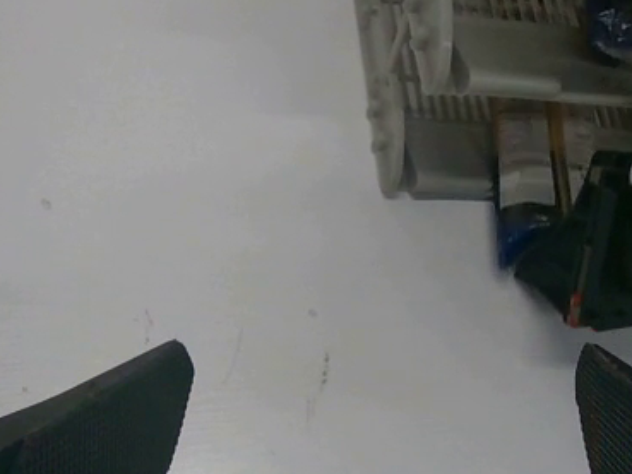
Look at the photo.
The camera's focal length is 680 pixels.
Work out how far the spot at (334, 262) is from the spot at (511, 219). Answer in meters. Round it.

0.12 meters

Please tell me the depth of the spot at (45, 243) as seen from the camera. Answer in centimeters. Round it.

42 centimeters

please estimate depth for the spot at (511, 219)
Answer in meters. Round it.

0.45 meters

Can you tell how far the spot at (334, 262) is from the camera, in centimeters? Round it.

44 centimeters

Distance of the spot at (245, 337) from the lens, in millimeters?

410 millimeters

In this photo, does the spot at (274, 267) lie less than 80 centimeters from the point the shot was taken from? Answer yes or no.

yes

